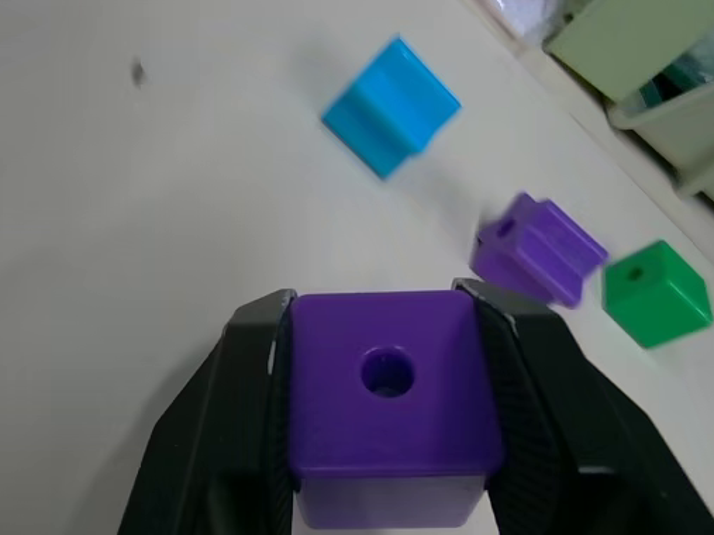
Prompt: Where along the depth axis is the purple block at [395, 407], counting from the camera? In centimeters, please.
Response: 7.8 cm

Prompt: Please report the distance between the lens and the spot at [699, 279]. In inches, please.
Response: 9.4 in

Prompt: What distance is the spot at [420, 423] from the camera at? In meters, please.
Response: 0.076 m

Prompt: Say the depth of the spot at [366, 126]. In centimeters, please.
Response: 17.2 cm

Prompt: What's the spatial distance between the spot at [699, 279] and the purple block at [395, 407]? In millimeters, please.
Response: 214 mm

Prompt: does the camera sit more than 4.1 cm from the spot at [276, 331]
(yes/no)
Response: yes

